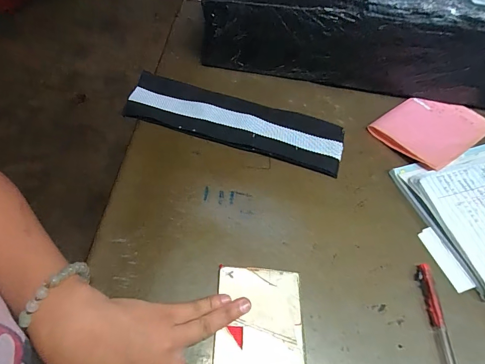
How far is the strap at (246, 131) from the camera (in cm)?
42.4
